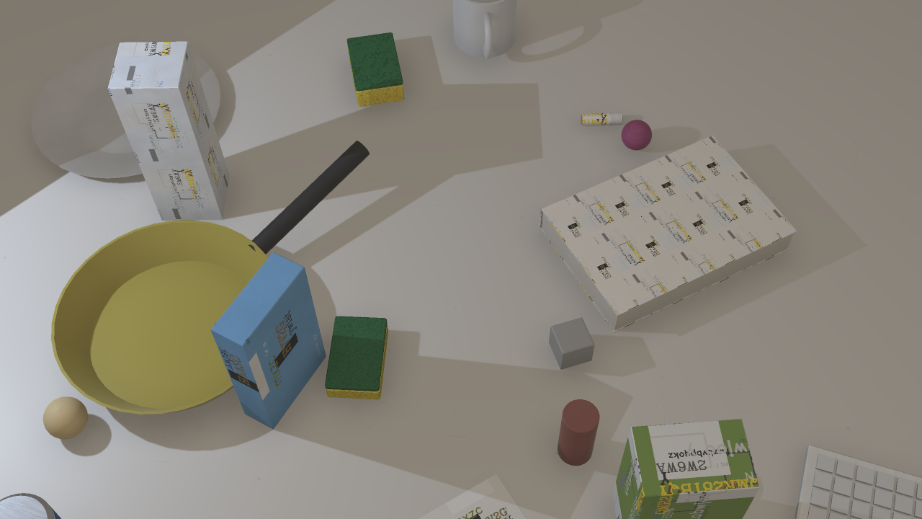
### does the cylinder located at (578, 432) sit further than 1.9 meters away from the lens
No

### Depth to the box located at (271, 339), please. Round it.
0.98 meters

### Report the depth value at the block located at (571, 343). Round it.
1.08 meters

